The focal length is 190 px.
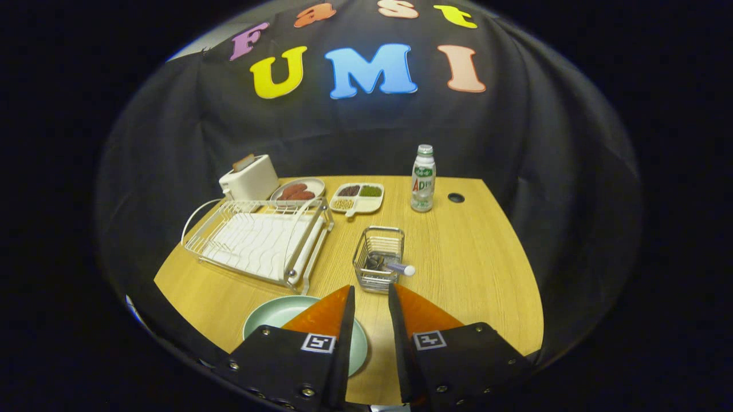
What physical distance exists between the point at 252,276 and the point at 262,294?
0.057 meters

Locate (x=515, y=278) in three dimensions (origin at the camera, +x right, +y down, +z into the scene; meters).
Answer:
(0.299, 0.154, 0.280)

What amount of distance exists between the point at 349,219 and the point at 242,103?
2.640 ft

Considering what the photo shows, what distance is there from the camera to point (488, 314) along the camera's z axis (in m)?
0.233

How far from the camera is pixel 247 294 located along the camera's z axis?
293 mm

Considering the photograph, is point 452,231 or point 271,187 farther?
point 271,187

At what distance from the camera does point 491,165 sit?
660 mm

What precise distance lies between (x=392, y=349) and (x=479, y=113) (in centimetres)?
84.3

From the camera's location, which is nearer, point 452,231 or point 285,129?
point 452,231

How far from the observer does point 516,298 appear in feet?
0.791

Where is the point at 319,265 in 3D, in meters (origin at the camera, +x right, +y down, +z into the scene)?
(-0.108, 0.124, 0.369)

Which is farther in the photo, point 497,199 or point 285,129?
point 497,199

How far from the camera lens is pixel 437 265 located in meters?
0.345

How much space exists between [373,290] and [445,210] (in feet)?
1.052

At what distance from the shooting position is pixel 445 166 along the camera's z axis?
2.313ft

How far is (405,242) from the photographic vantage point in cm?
40.7

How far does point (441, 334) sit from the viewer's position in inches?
2.57
